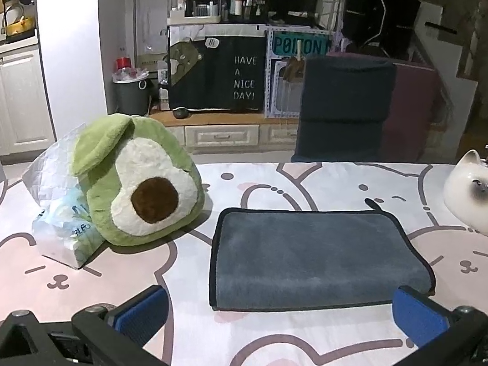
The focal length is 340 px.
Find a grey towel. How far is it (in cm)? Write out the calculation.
Position in the image: (313, 257)
Endpoints: (210, 259), (425, 260)
Size in pixels = √((425 - 210)² + (260 - 259)²) = 215 px
Real size ≈ 29.9 cm
Distance from the camera = focal length × real size / size in pixels = 340 × 29.9 / 215 = 47.3 cm
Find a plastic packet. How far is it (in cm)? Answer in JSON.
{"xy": [62, 223], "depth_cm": 38.5}
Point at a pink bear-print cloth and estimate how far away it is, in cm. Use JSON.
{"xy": [53, 278], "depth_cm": 39.6}
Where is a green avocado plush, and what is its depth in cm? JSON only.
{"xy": [135, 182], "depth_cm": 43.0}
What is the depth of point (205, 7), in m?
1.757
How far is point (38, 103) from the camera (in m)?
1.765
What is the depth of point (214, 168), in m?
0.652
